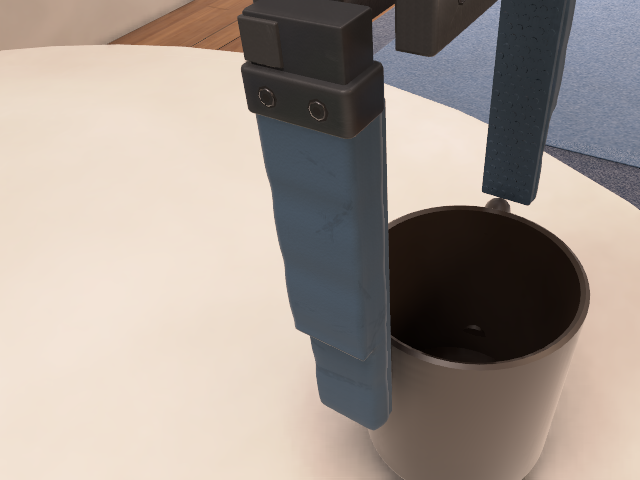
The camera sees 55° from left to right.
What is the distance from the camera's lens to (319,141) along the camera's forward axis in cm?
12.9

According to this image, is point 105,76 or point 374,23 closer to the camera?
point 105,76

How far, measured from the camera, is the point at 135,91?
1.891ft

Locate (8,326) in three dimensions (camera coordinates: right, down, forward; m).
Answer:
(-0.182, 0.051, 0.357)

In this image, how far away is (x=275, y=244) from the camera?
39.1 centimetres

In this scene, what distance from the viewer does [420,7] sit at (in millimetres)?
116

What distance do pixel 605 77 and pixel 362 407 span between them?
213.5cm

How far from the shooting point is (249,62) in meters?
0.129

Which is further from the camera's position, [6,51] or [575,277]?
[6,51]

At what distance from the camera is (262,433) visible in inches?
11.37

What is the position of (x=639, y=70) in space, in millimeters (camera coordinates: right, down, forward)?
(1066, -566, 2039)

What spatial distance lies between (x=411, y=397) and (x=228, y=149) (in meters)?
0.316

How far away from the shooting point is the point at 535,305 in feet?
0.843

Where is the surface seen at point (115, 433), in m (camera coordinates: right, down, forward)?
(-0.099, 0.094, 0.296)

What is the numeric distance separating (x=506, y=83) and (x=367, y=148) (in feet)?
0.492

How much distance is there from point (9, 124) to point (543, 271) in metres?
0.492

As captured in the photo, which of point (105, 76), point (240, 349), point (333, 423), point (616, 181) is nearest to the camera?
point (333, 423)

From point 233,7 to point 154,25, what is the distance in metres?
0.381

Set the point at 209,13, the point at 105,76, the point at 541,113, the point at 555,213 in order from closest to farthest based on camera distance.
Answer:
1. the point at 541,113
2. the point at 555,213
3. the point at 105,76
4. the point at 209,13

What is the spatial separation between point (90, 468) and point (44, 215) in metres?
0.218

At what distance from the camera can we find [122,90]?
1.904 ft

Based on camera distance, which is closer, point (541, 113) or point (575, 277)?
point (575, 277)

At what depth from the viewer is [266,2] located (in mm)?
123
